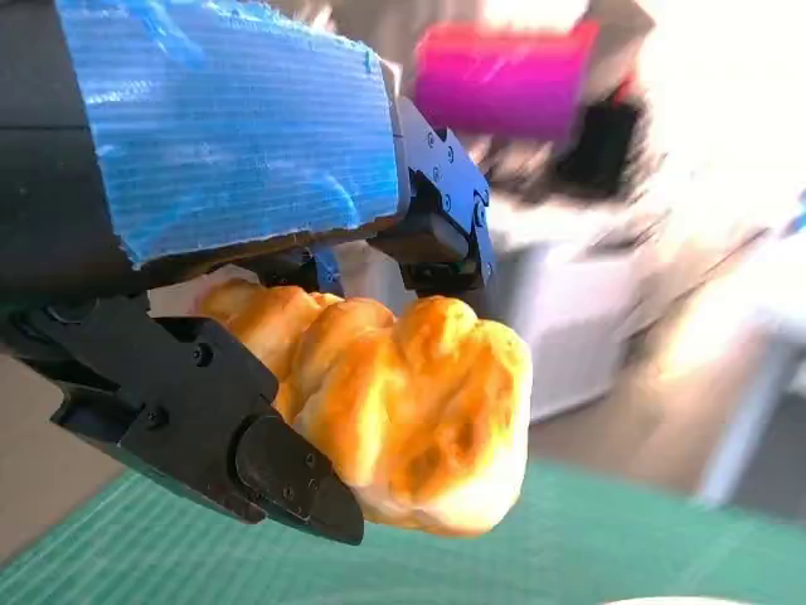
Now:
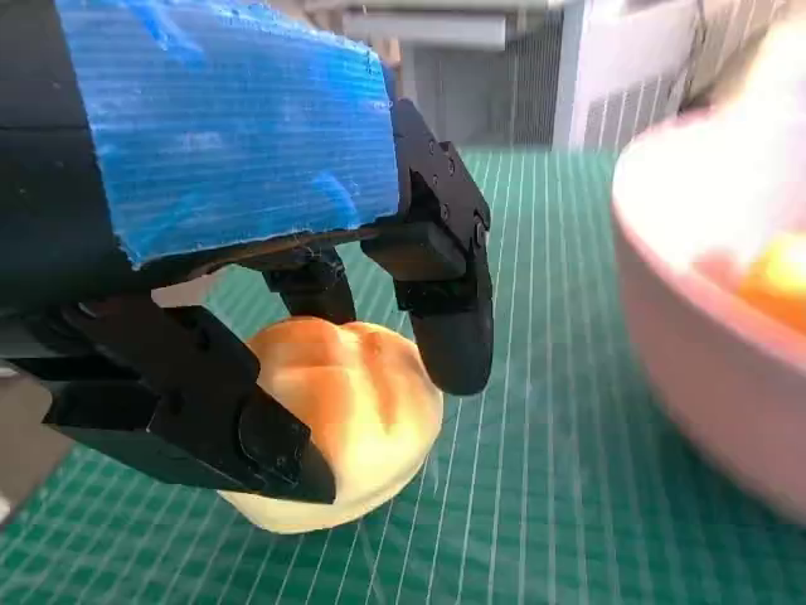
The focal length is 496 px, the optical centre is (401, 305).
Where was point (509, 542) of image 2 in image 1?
out of view
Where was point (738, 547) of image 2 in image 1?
out of view
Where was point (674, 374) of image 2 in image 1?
out of view
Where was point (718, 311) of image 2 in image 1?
out of view
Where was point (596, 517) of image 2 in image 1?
out of view
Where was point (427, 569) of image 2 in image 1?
out of view
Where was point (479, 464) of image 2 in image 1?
out of view
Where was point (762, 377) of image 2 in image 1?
out of view
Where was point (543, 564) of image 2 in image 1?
out of view
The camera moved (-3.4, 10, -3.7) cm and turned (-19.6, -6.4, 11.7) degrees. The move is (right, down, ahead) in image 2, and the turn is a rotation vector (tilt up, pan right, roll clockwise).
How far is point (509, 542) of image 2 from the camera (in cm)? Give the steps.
In image 1: out of view, so can't triangulate
Estimated depth ~ 16.9 cm
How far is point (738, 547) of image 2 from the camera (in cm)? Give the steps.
In image 1: out of view, so can't triangulate
Estimated depth ~ 16.1 cm
